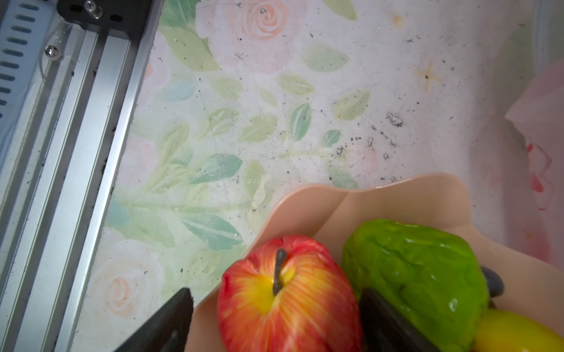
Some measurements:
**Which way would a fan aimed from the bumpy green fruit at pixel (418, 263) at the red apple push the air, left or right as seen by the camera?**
Left

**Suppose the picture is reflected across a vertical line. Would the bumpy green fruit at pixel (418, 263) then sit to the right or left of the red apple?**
Left

